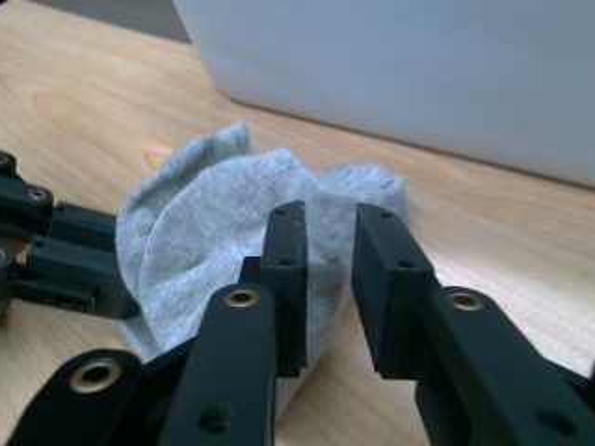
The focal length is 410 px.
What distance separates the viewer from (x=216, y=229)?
0.105 metres

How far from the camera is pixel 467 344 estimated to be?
0.059m

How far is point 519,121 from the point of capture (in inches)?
5.33

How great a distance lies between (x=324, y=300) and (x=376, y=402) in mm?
43

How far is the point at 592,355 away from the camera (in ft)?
0.375

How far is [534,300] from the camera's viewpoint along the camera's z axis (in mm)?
127

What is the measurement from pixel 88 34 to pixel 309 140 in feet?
0.751

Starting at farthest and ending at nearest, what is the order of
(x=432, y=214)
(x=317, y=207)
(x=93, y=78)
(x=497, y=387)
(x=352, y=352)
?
1. (x=93, y=78)
2. (x=432, y=214)
3. (x=352, y=352)
4. (x=317, y=207)
5. (x=497, y=387)

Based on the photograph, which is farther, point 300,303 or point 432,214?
point 432,214

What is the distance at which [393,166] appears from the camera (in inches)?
6.69

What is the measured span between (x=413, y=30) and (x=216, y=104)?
0.123 meters

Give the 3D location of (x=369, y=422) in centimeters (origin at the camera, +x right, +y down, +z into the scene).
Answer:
(2.1, 5.8, 11.6)

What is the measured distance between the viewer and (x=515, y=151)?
0.146m

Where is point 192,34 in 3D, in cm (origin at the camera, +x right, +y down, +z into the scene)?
(-5.0, -9.0, 19.2)

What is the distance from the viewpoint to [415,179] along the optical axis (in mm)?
164

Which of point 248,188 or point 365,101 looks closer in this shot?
point 248,188
